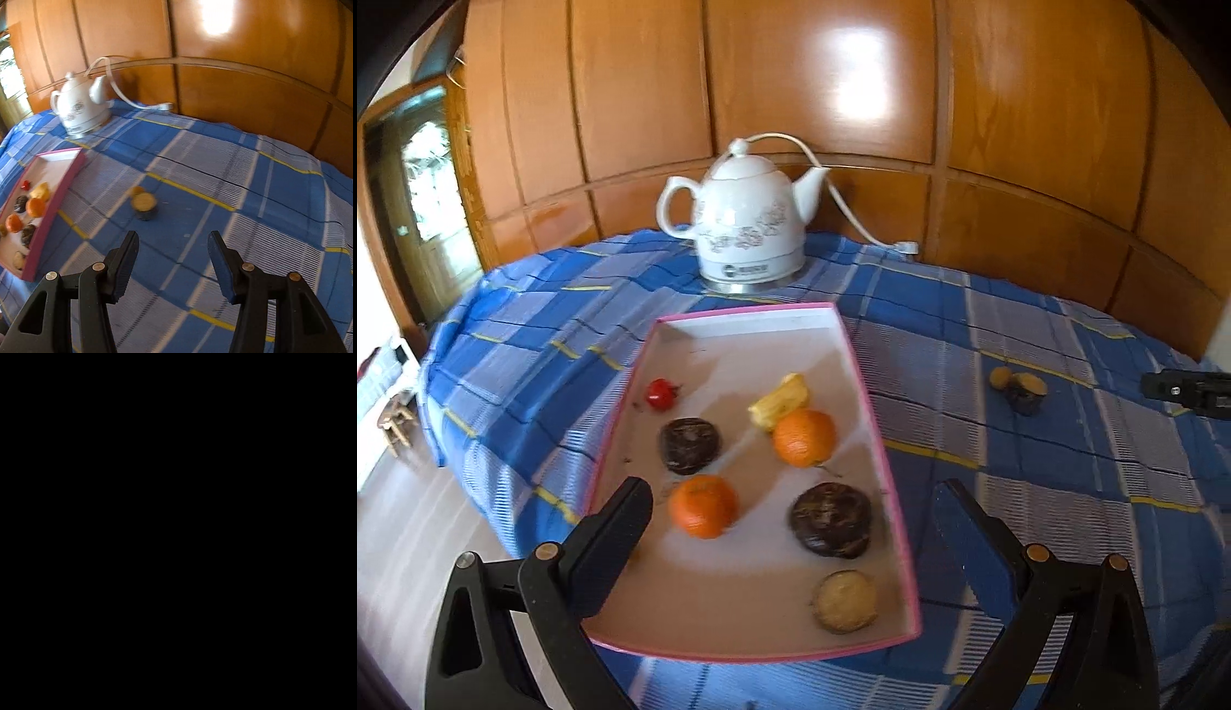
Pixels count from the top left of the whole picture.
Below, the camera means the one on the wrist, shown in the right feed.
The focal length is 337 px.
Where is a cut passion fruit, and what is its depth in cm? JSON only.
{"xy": [1025, 392], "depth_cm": 24.6}
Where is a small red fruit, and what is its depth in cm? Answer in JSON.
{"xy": [660, 394], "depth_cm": 25.6}
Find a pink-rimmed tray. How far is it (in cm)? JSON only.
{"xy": [894, 502], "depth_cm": 17.1}
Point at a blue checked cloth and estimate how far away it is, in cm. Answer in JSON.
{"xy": [1039, 491], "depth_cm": 19.6}
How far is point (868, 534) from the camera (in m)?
0.17
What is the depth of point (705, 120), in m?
0.45
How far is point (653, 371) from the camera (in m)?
0.30
